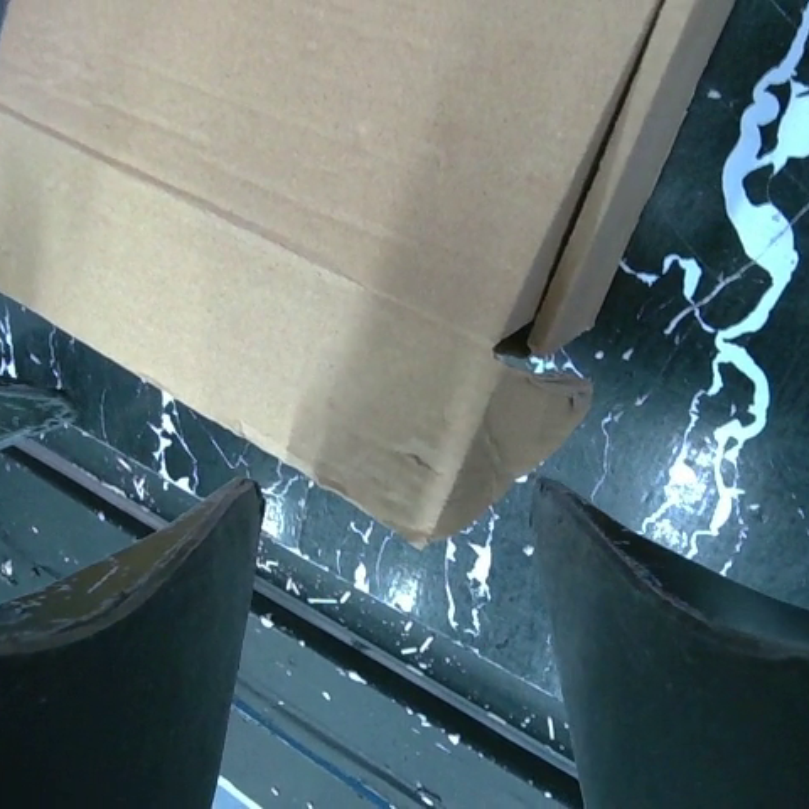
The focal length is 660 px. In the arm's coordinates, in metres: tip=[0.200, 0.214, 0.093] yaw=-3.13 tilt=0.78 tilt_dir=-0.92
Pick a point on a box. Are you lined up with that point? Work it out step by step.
Box: pixel (304, 209)
Spot straight below the gripper: (404, 493)
Gap right in the picture ~ -0.028 m
Gap up in the picture ~ 0.063 m
Picture right, in the arm's axes = (cos(yaw), sin(yaw)) = (cos(-3.13), sin(-3.13)) = (-1.000, -0.012)
Picture up, in the arm's axes = (-sin(yaw), cos(yaw)) = (0.012, -1.000)
Move = gap right * picture right + gap up * picture up = -0.028 * (-1.000, -0.012) + 0.063 * (0.012, -1.000) = (0.029, -0.063) m
Target = tip + move = (0.200, 0.214) + (0.029, -0.063) = (0.229, 0.151) m
Length of the move = sqrt(0.029**2 + (-0.063)**2) = 0.069 m
Lined up (within 0.02 m)? 0.069 >= 0.02, so no
